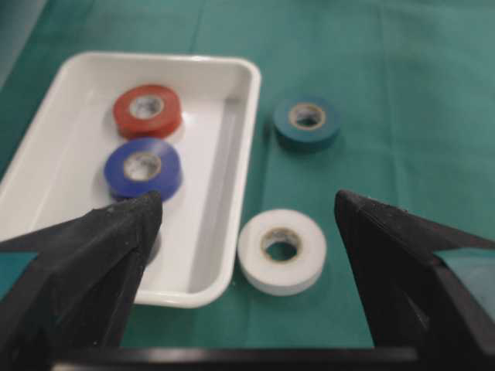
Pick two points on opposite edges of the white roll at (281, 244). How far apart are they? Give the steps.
Physical size ≈ 7.8 cm
Edges: (281, 209), (281, 295)
Size in pixels = 295 - 209 = 86 px
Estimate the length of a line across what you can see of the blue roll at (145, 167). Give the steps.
Physical size ≈ 7.5 cm
Edges: (105, 165), (181, 170)
Size in pixels = √((181 - 105)² + (170 - 165)²) = 76 px
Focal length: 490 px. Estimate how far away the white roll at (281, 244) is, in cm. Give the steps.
Distance from the camera = focal length × physical size / size in pixels = 490 × 7.8 / 86 = 44.4 cm
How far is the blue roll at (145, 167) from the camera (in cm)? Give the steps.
Distance from the camera = focal length × physical size / size in pixels = 490 × 7.5 / 76 = 48.4 cm
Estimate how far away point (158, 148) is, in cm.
49.3
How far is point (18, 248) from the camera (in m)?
0.104
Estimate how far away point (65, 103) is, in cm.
53.8
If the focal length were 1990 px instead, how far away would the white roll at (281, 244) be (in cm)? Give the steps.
Distance from the camera = focal length × physical size / size in pixels = 1990 × 7.8 / 86 = 180.5 cm
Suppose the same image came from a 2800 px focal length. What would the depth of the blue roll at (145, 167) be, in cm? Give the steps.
Distance from the camera = focal length × physical size / size in pixels = 2800 × 7.5 / 76 = 276.3 cm
